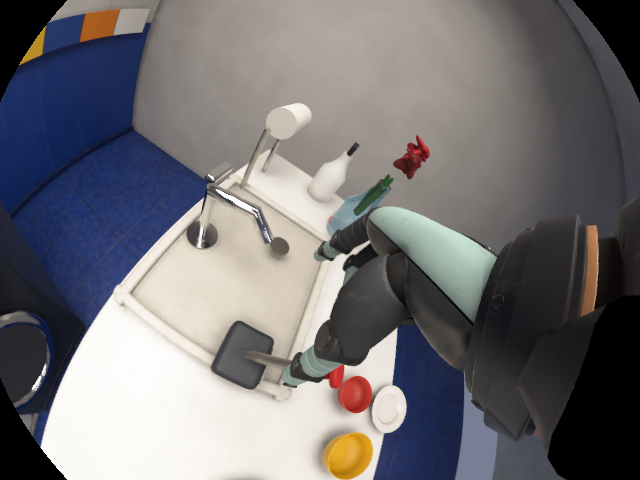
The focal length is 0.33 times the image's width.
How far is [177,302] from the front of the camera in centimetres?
38.1

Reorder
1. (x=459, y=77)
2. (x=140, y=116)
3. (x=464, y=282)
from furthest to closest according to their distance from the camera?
(x=140, y=116)
(x=459, y=77)
(x=464, y=282)

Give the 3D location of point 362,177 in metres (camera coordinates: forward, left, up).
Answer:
(1.366, -0.289, 0.425)

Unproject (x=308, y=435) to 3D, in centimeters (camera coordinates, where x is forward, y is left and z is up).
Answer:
(36.0, 2.9, -48.5)

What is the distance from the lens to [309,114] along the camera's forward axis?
0.673m

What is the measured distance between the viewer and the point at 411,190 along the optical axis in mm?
1324

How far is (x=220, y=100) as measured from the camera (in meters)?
1.186

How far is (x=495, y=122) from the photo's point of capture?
32.57 inches

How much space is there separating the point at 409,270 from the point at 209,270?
50.9cm

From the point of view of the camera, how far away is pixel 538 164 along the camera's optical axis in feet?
2.736

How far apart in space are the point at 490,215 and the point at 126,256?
263.1 centimetres

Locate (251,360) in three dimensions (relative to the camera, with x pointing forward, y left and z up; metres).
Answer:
(0.334, 0.128, -0.225)

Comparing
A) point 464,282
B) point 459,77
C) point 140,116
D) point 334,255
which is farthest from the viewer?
point 140,116

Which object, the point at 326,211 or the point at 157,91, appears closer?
the point at 326,211

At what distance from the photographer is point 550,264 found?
22 millimetres

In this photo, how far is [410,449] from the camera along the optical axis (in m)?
1.152

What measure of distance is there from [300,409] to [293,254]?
0.450 metres

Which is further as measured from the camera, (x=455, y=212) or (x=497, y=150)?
(x=455, y=212)

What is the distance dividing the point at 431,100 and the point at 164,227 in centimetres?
197.2

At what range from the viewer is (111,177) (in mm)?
1116

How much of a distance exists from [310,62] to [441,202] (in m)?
1.267

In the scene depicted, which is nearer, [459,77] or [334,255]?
[334,255]

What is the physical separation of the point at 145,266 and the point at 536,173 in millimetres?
2101
